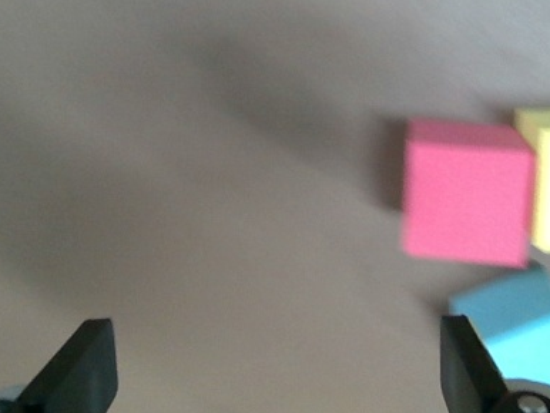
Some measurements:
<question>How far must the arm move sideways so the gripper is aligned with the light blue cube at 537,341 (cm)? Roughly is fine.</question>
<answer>right 13</answer>
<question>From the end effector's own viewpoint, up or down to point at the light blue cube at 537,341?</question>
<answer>down</answer>
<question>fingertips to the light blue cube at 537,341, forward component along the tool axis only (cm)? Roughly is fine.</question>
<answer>11</answer>
